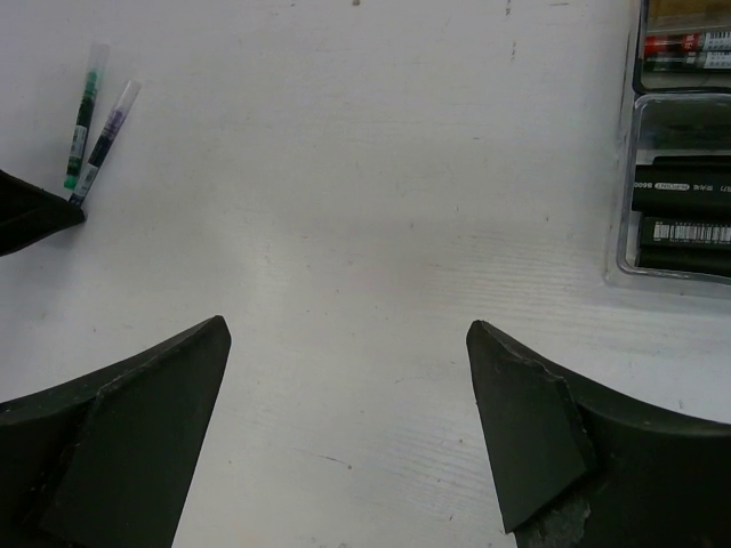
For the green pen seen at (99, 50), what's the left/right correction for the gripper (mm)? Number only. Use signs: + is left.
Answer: +252
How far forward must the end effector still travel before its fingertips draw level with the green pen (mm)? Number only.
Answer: 358
